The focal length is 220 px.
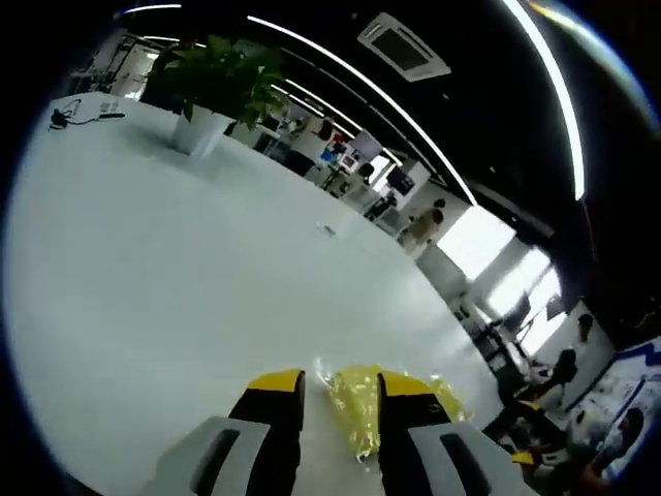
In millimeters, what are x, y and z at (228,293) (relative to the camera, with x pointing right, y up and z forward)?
(-124, -26, 217)

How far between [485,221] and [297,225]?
17.698ft

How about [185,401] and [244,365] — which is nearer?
[185,401]

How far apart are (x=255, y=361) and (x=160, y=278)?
0.127 meters

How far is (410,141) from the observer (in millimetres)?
4496

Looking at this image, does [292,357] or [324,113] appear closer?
[292,357]

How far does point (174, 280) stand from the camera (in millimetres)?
174

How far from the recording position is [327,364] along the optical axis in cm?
23.7

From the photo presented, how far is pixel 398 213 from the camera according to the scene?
10.424 ft

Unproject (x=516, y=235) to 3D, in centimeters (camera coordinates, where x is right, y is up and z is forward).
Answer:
(394.5, 79.2, 370.4)

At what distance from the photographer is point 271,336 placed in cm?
21.6

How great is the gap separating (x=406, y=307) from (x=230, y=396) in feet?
1.600

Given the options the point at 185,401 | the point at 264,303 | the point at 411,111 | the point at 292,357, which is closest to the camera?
the point at 185,401

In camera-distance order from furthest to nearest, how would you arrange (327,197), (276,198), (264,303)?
(327,197) → (276,198) → (264,303)

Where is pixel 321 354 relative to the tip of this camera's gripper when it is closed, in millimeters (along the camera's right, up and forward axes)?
(-20, -49, 118)

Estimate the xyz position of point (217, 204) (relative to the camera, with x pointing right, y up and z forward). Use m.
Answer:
(-0.219, 0.117, 0.329)

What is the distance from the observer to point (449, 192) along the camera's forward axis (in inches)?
210.14

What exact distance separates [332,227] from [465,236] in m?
5.131

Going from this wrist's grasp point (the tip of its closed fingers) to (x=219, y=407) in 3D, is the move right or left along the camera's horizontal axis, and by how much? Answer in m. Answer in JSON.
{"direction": "left", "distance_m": 0.090}

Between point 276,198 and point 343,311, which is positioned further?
point 276,198

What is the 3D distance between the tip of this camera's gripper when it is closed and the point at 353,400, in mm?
76

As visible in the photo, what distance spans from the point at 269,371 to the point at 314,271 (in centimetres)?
22.3

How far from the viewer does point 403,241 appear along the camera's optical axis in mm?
3472

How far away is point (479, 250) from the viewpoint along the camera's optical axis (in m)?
4.333

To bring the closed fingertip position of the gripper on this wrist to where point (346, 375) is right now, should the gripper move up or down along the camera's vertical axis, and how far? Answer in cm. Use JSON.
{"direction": "down", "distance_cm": 4.6}

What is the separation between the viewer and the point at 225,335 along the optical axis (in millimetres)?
178

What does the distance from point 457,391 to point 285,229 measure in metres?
0.504
